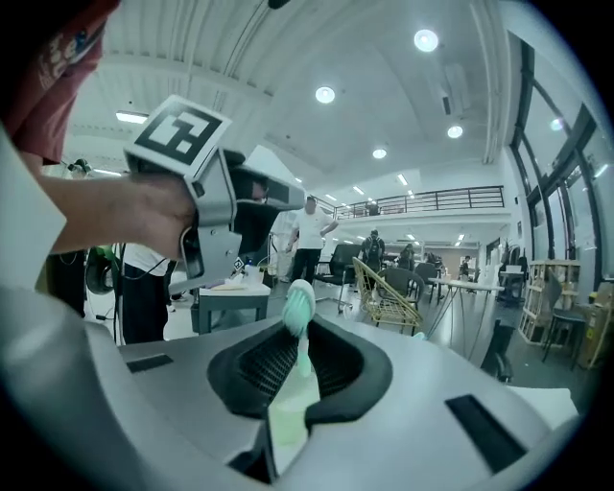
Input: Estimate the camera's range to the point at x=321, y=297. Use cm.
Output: 235.4 cm
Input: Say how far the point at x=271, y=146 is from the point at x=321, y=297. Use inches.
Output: 253.3 in
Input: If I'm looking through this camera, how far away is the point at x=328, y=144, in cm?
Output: 522.7 cm
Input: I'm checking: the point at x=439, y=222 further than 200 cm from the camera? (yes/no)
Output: Yes
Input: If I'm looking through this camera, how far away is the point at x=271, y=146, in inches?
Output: 222.2 in
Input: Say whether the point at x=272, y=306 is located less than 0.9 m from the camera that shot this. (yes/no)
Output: No
